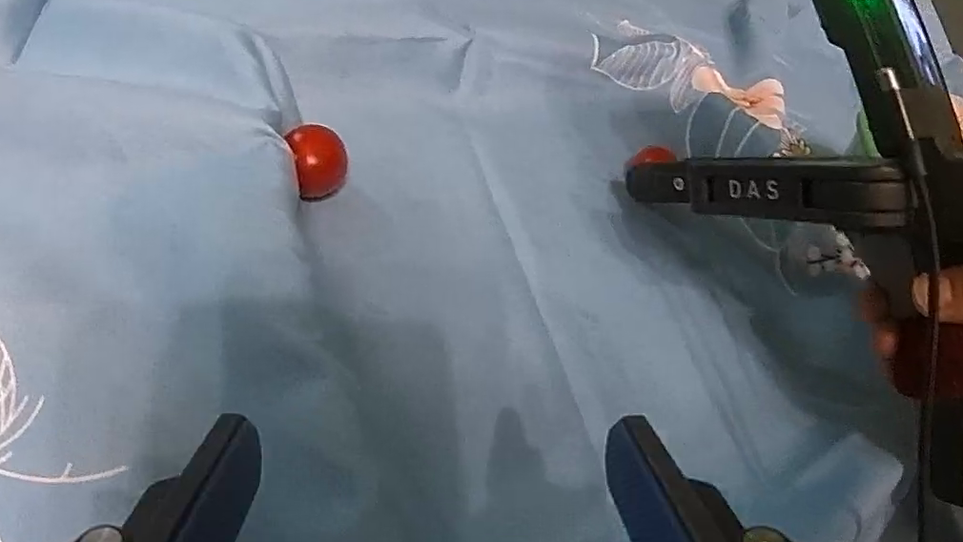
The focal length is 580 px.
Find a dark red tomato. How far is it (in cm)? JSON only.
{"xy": [319, 151], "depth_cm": 21.5}
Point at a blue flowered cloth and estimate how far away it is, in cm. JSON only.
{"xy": [11, 238], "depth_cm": 17.1}
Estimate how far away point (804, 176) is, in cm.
15.6
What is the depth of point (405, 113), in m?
0.27
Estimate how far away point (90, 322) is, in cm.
16.5
